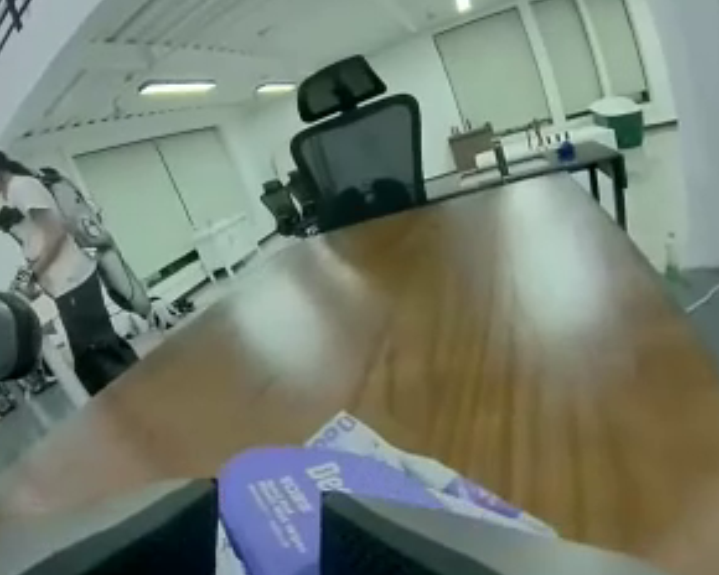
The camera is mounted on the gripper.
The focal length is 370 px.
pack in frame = Yes.
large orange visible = No.
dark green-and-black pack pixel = Not in view.
